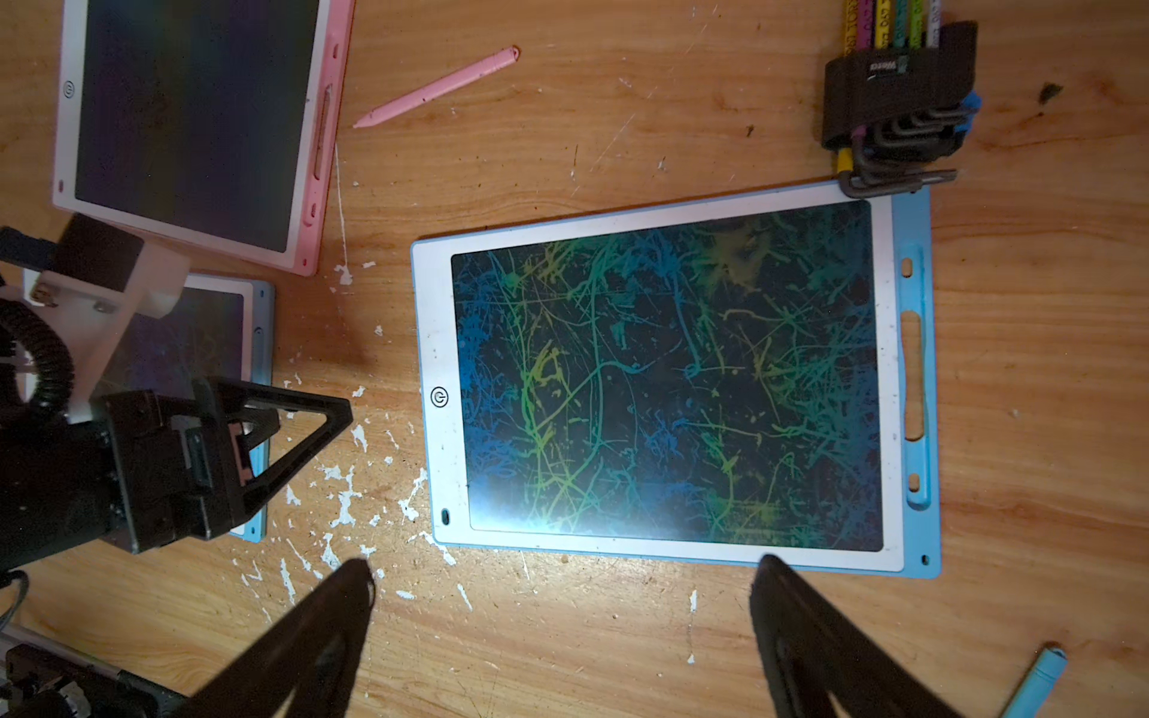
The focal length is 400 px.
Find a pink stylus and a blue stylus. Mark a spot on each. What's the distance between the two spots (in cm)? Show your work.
Pink stylus: pixel (504, 58), depth ≈ 24.5 cm
Blue stylus: pixel (1035, 689), depth ≈ 19.2 cm
Difference across the image ≈ 41.0 cm
Depth difference = 24.5 − 19.2 = 5.3 cm
Straight-line distance = √(difference across the image² + depth difference²) = √(41.0² + 5.3²) = 41.3 cm
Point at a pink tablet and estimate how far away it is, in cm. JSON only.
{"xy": [201, 88], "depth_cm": 31.0}
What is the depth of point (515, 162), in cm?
24.8
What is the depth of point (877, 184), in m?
0.191
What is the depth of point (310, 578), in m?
0.307
